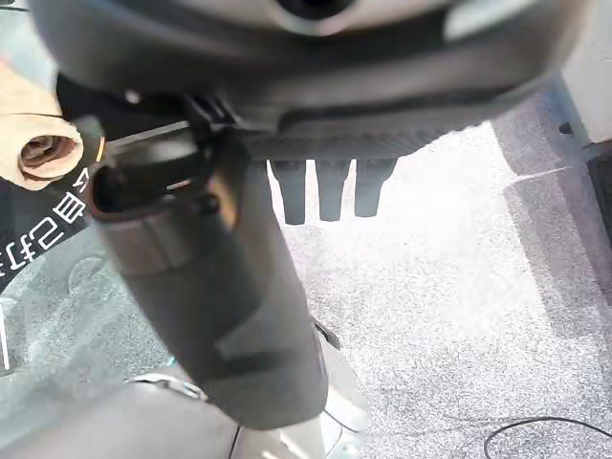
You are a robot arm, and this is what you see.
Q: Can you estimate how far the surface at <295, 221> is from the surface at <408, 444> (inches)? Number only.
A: 21.6
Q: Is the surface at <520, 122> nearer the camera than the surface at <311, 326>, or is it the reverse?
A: surface at <311, 326>
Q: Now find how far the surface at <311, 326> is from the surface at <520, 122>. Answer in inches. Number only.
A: 31.7
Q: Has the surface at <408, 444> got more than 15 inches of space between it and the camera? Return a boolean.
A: True
